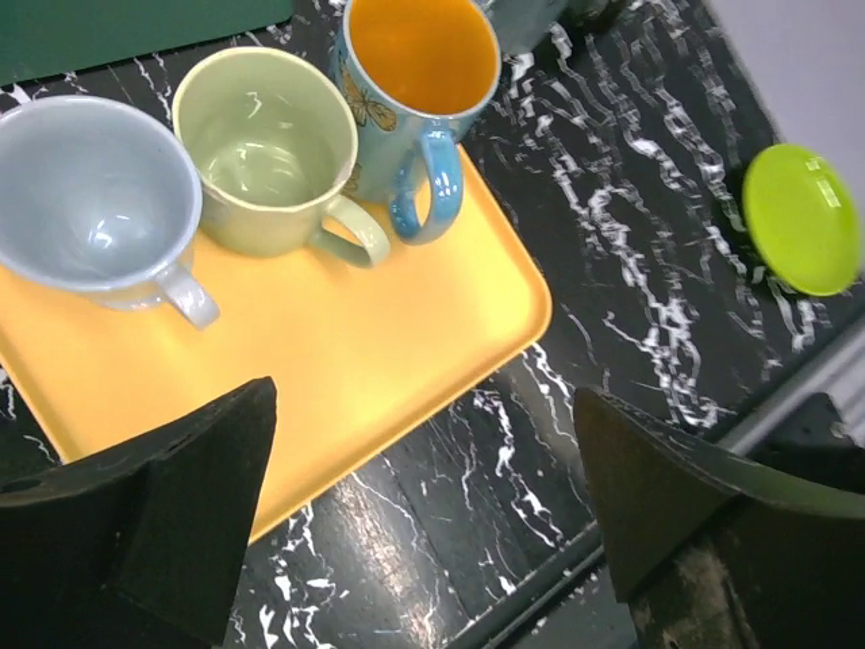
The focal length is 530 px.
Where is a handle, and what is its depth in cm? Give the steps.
Pixel: (179, 284)
Endpoints: (165, 270), (210, 322)
Size in pixels = √((210 − 165)² + (322 − 270)²) = 69 px
Real size ≈ 2.9 cm
Distance from the camera = focal length × real size ÷ size in pixels = 530 × 2.9 ÷ 69 = 22.3 cm
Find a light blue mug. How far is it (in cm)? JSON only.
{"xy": [415, 66], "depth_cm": 31.5}
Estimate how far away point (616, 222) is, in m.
0.438
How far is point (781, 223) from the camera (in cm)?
50.1
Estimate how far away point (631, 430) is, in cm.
10.8
